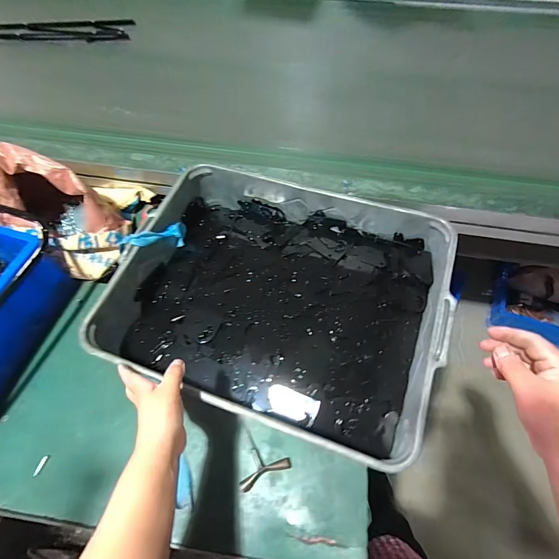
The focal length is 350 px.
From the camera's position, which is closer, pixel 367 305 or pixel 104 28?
pixel 367 305

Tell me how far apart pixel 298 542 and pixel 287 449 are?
11.7cm

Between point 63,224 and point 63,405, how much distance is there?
0.393 m

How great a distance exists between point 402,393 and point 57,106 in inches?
38.64

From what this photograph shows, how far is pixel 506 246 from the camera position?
1.150 metres

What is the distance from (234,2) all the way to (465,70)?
679 millimetres

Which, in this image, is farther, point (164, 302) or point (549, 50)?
point (549, 50)

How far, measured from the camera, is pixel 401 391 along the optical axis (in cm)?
53.0

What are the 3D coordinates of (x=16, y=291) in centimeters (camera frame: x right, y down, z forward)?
(-43.1, 1.9, 56.8)

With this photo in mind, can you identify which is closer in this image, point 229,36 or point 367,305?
point 367,305

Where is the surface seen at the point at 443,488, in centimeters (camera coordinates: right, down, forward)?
(50.4, 64.1, 106.5)

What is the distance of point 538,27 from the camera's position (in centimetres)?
85.9

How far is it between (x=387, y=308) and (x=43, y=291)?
61.0cm

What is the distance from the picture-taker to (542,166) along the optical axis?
0.964 m

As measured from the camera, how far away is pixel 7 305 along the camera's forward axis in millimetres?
556

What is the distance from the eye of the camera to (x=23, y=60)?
90.3cm

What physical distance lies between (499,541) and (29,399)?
1213 millimetres

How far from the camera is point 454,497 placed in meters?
1.045

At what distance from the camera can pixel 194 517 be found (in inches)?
19.74

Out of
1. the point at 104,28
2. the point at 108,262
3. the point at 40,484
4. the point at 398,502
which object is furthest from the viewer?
the point at 398,502

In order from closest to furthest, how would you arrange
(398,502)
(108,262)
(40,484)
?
(40,484) < (108,262) < (398,502)

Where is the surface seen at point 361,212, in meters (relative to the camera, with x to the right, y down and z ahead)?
(0.148, -0.119, 0.622)

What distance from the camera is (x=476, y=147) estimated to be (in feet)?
3.371
